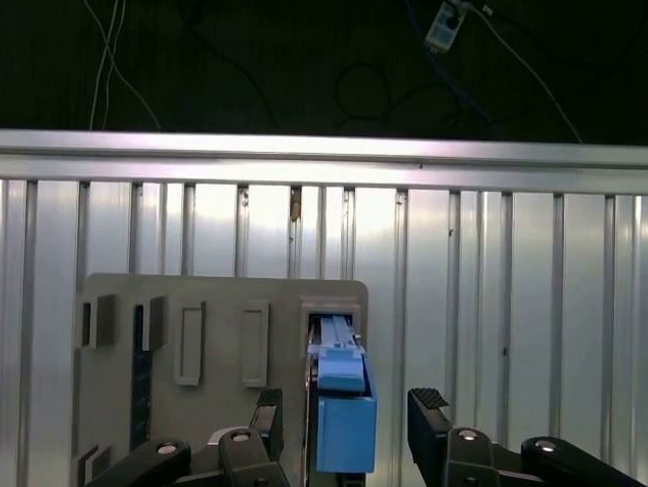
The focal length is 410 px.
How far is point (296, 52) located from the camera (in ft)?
3.768

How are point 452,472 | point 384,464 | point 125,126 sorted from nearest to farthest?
point 452,472, point 384,464, point 125,126

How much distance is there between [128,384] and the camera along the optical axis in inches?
11.45

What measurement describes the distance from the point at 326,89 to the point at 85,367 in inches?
40.12

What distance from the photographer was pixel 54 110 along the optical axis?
3.753 ft

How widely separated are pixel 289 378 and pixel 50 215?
0.710 ft

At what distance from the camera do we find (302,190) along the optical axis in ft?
1.006

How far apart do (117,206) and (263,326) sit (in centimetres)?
14.4

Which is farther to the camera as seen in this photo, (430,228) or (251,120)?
(251,120)

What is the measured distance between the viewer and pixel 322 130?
114.8 centimetres

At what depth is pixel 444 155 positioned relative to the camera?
0.307 metres

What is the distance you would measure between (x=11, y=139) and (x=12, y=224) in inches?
2.50

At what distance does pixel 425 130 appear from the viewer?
114.9 centimetres

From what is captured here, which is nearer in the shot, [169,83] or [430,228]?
[430,228]

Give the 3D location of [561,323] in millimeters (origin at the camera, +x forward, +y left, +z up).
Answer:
(305, -180, -60)

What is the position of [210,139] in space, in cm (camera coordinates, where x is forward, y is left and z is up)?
(30.6, 8.5, 7.8)

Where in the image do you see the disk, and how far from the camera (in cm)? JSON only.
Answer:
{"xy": [344, 418], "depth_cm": 14.3}

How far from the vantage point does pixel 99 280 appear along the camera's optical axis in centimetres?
29.4
